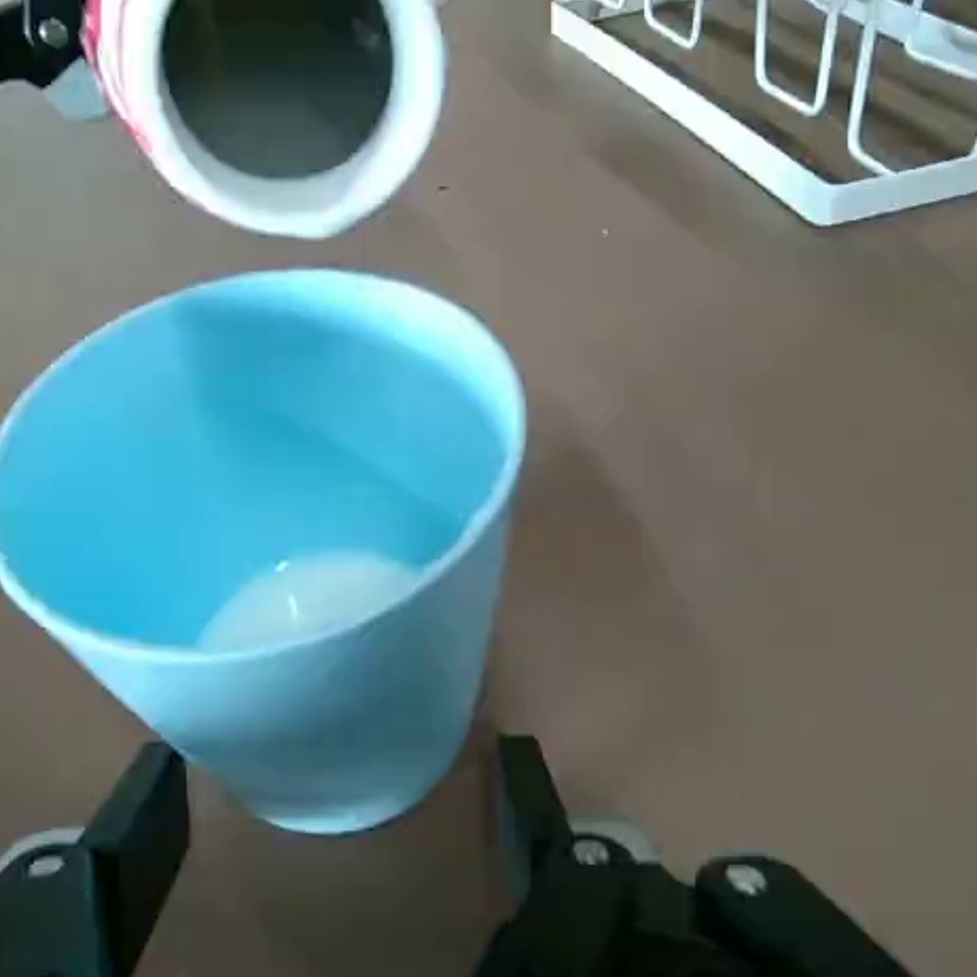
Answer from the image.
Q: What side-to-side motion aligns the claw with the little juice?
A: Left 0.3 inches
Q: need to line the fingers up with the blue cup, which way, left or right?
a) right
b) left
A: b
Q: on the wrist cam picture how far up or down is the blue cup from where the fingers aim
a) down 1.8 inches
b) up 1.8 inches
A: b
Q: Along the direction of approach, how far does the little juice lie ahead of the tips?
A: 0.7 inches
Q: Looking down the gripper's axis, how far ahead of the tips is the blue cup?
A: 0.6 inches
